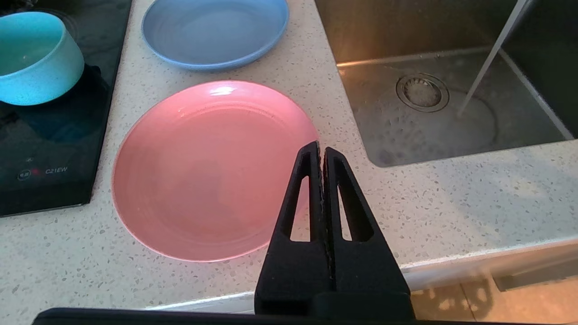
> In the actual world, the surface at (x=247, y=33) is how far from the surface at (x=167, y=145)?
21.1 cm
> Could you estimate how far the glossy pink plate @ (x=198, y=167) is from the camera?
30.9 cm
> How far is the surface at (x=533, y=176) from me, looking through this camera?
30.3 cm
